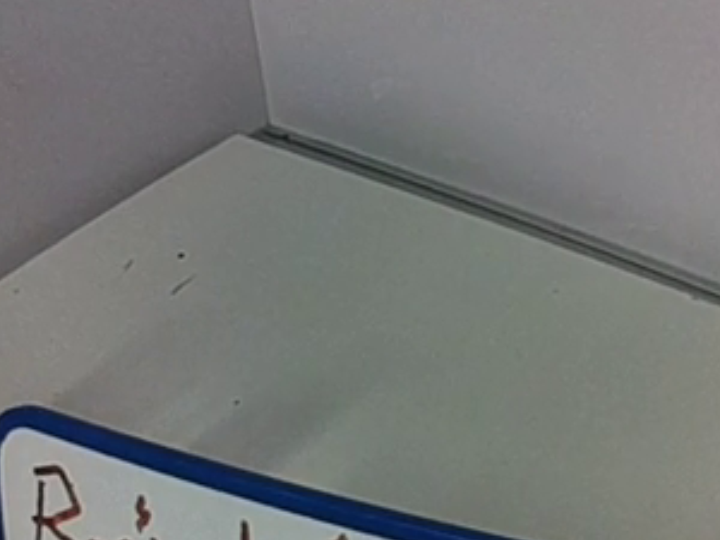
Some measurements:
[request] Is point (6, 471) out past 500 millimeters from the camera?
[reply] no
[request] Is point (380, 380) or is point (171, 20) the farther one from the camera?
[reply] point (171, 20)
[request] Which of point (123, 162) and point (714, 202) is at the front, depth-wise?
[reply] point (714, 202)
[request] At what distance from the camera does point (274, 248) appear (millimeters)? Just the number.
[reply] 638
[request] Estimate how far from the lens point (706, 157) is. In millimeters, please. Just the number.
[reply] 514
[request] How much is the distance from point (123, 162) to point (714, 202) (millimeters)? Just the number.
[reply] 501
